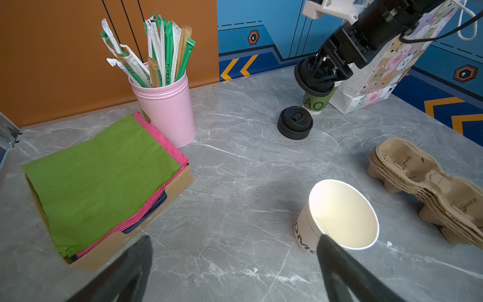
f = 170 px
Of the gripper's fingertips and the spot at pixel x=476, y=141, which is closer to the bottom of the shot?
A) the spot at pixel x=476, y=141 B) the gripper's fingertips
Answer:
B
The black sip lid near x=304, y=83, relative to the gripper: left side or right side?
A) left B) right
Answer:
B
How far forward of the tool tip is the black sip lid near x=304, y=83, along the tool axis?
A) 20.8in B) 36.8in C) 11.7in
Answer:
C
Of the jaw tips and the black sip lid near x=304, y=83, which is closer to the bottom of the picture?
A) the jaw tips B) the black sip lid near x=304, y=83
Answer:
A
